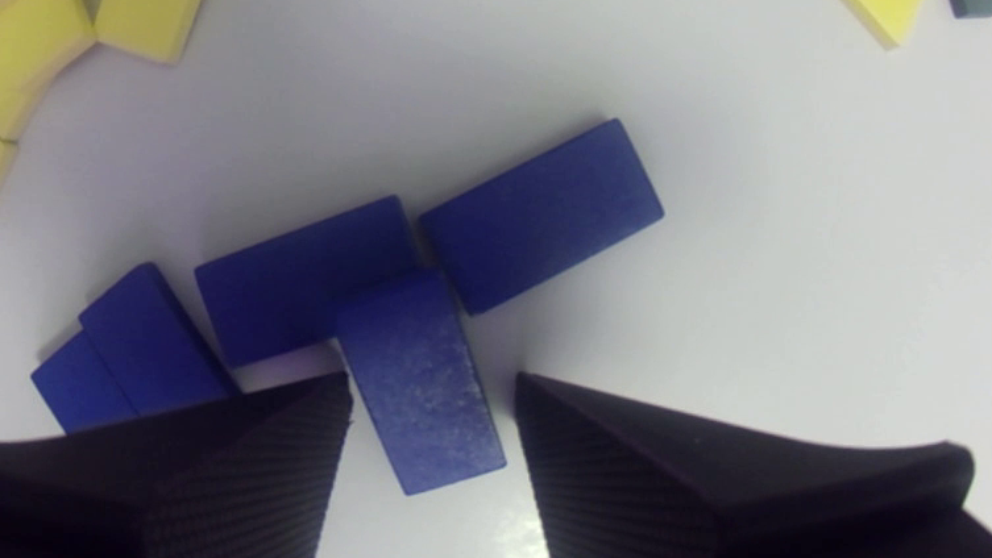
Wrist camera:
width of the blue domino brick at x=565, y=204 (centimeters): 2.1
